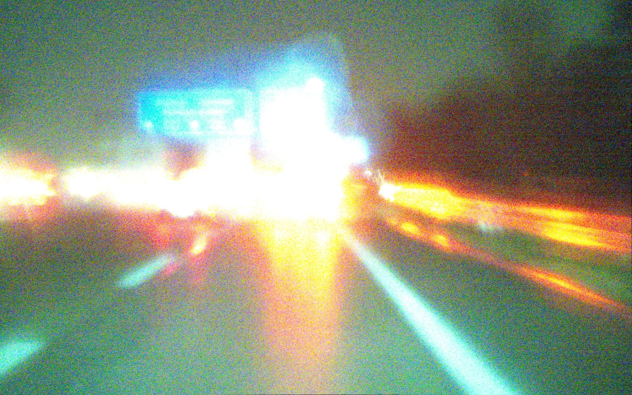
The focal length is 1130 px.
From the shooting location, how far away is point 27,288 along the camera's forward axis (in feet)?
50.4

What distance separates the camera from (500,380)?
8554 millimetres

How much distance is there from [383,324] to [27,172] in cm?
4142

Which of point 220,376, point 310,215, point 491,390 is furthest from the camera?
point 310,215

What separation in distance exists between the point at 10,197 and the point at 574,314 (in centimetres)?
4168

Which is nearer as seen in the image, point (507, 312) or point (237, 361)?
point (237, 361)

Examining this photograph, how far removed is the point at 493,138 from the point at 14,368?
3083 centimetres

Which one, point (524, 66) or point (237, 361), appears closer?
point (237, 361)

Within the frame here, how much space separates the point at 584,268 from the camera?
18.1 meters

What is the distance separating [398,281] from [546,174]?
22.5 meters

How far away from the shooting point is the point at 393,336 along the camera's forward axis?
10.6 meters

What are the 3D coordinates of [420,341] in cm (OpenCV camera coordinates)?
(101, 139, 1065)

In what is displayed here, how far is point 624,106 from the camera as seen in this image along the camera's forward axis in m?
36.2

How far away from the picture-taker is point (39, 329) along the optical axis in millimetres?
11378

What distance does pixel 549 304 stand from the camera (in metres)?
13.5

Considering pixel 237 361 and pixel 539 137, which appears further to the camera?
pixel 539 137

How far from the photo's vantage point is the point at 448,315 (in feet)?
38.7

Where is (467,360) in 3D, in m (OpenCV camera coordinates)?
(1.29, 1.40, 9.49)

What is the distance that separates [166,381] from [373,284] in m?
7.92

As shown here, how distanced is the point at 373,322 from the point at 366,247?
12.8 meters

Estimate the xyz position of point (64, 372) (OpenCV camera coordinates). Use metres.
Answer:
(-1.96, 1.40, 8.84)

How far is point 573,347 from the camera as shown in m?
10.4

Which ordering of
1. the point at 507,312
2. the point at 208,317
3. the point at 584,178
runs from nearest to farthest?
1. the point at 208,317
2. the point at 507,312
3. the point at 584,178
